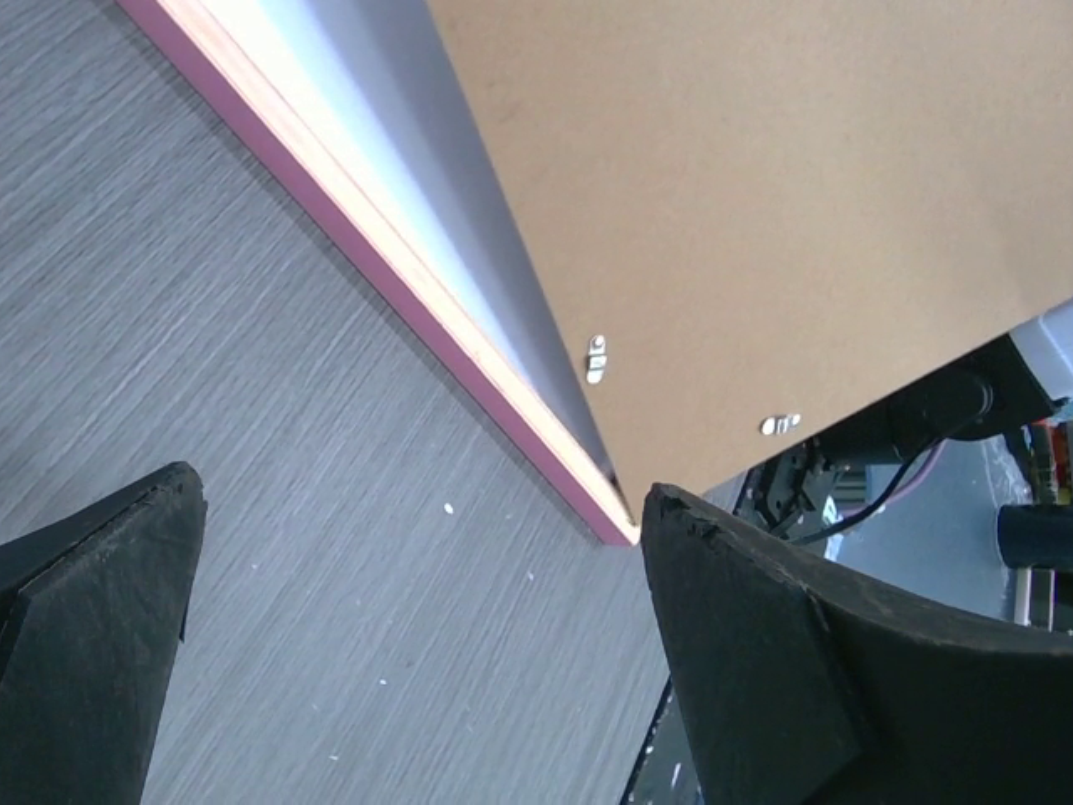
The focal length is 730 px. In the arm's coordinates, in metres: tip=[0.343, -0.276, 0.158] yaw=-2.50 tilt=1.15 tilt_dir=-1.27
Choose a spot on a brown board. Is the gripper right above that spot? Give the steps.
Brown board: pixel (819, 176)
Going straight down, the gripper lands at: (196, 506)
Error right in the image ≈ 0.237 m
Error up in the image ≈ 0.150 m
Image right, in the arm's axes = (cos(yaw), sin(yaw)) = (cos(-2.50), sin(-2.50)) = (-0.801, -0.598)
Image up, in the arm's axes = (-sin(yaw), cos(yaw)) = (0.598, -0.801)
Move = error right * image right + error up * image up = 0.237 * (-0.801, -0.598) + 0.150 * (0.598, -0.801) = (-0.100, -0.262) m
Target = tip + move = (0.343, -0.276) + (-0.100, -0.262) = (0.243, -0.538) m
Distance to move = sqrt((-0.100)^2 + (-0.262)^2) = 0.280 m
Lined up (within 0.02 m)? 0.280 >= 0.02, so no
